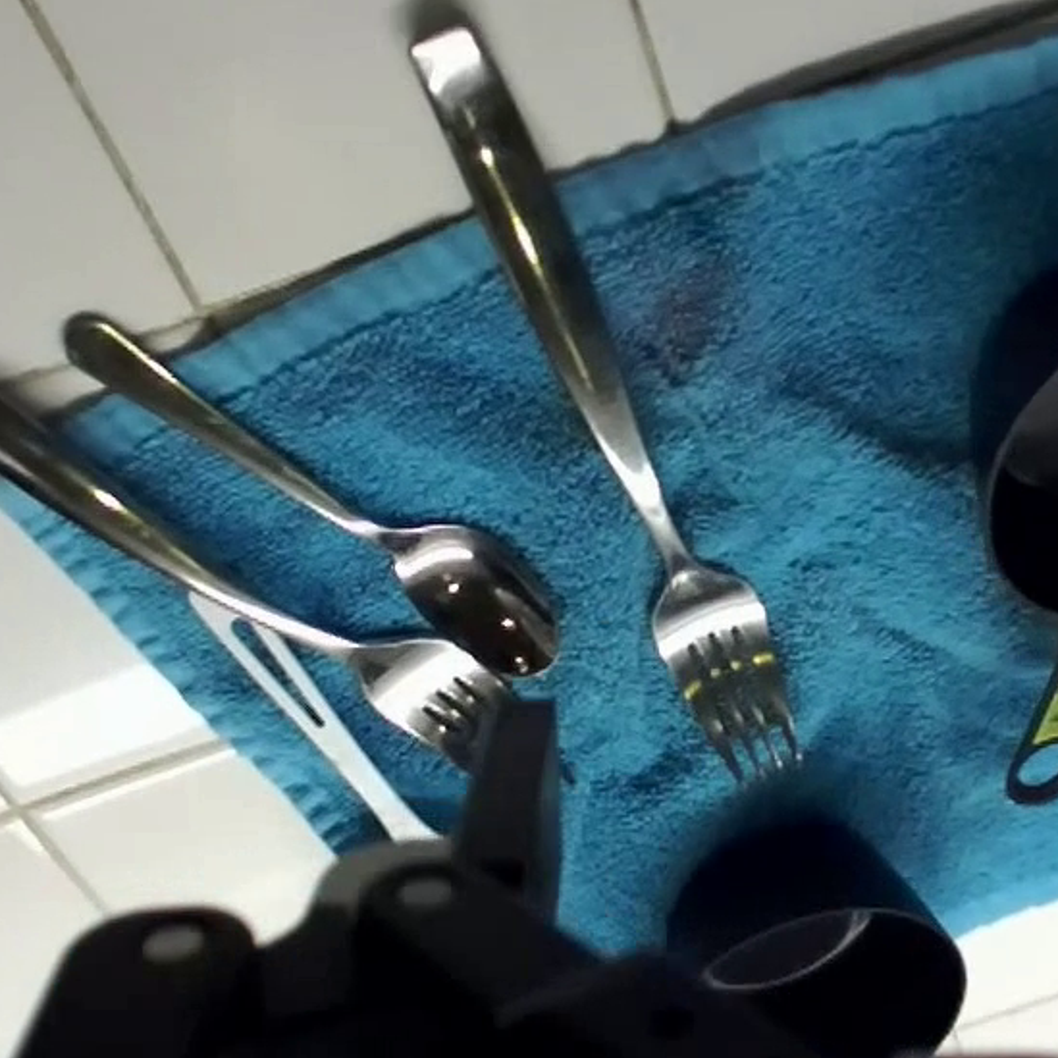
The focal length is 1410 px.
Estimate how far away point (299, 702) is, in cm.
36.1
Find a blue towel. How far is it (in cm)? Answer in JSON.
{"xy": [816, 238], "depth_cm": 32.1}
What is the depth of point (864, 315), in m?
0.335
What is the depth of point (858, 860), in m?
0.408
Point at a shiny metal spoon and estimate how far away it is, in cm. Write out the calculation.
Position in the image: (475, 588)
Opposite edges: (70, 321), (556, 645)
Apparent size = sqrt((556 - 70)^2 + (645 - 321)^2) = 584 px
Physical size ≈ 13.4 cm
Distance = focal length * physical size / apparent size = 1410 * 13.4 / 584 = 32.4 cm
